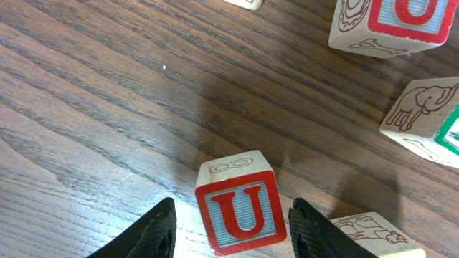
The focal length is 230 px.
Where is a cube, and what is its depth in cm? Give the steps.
Pixel: (237, 192)
Edges: (201, 212), (278, 193)
Apparent size = √((278 − 201)² + (212 − 193)²) = 79 px
Physical size ≈ 2.9 cm
Depth = focal length × physical size ÷ apparent size = 230 × 2.9 ÷ 79 = 8.4 cm
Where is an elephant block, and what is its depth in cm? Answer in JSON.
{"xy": [419, 124], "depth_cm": 9.5}
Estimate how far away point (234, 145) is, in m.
0.114
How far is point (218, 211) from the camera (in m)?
0.086
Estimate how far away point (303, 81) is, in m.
0.111
